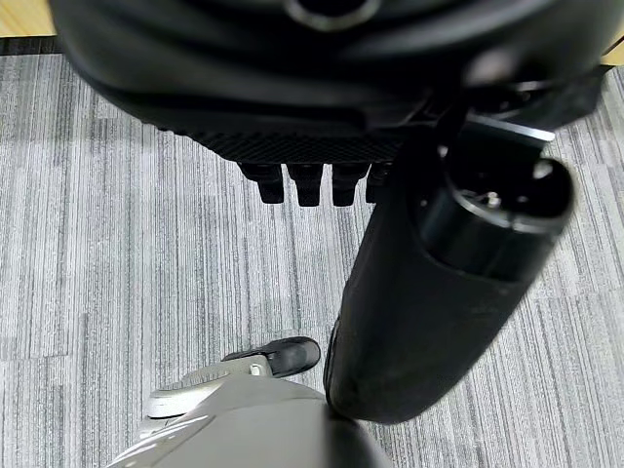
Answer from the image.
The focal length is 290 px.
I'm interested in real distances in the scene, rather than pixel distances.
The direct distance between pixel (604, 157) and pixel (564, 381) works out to 25.2 inches.
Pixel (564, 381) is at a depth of 27.1 inches.
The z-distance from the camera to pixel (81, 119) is 25.5 inches.
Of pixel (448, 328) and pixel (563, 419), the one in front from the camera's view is pixel (448, 328).
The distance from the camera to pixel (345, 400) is 3.2 inches.
